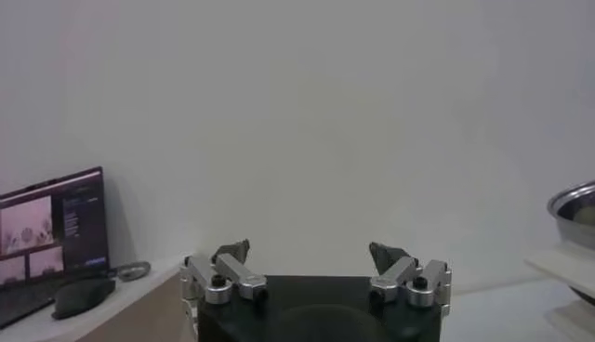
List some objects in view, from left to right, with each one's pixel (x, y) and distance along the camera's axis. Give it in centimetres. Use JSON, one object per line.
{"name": "laptop", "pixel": [53, 233], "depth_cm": 73.5}
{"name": "black computer mouse", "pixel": [78, 297], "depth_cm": 45.2}
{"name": "stainless steel bowl", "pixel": [563, 206], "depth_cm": 34.2}

